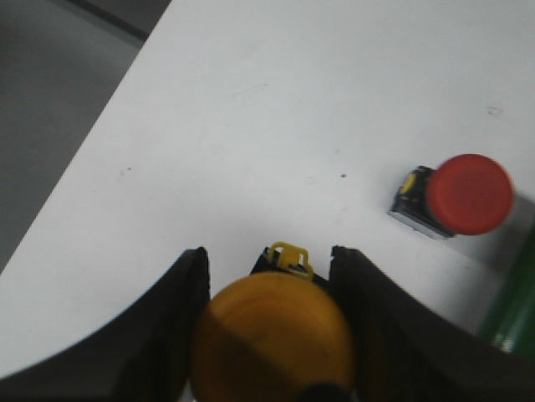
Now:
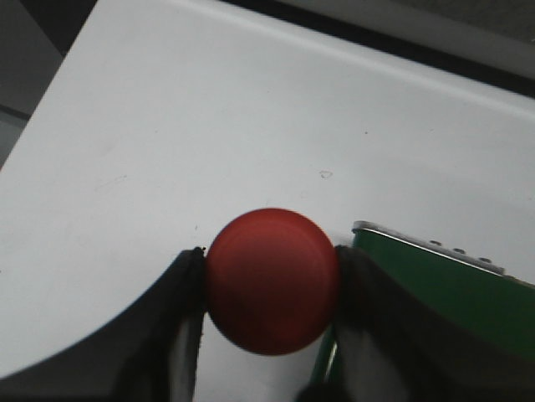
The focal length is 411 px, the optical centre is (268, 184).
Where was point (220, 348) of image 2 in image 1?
hidden
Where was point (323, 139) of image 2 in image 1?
[496, 68]
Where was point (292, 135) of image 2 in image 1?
[459, 59]
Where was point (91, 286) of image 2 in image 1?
[223, 198]
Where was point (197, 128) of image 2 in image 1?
[348, 39]
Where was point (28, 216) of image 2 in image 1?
[161, 115]
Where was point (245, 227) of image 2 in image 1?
moved
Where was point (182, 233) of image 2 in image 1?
[321, 155]
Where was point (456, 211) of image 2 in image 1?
out of view
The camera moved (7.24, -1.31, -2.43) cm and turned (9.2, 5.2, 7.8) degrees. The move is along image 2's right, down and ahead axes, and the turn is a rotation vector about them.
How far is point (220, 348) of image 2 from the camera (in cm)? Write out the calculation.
In image 1: hidden, so can't triangulate
Estimated depth ≈ 27.4 cm
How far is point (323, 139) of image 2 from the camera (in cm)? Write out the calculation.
In image 1: (496, 68)
Lens distortion: small
With the camera's turn undone = (496, 68) rotated by (-9.2, -5.2, -7.8) degrees = (431, 115)
Parallax in x = 431 - 323 = 108 px
Pixels from centre = 431 - 268 = 163 px
Depth = (focal length * move right - pixels from centre * move ahead) / parallax = (411 * 7.24 - 163 * (-2.43)) / 108 = (2975.64 - (-396.09)) / 108 = 3371.73 / 108 = 31.2 cm
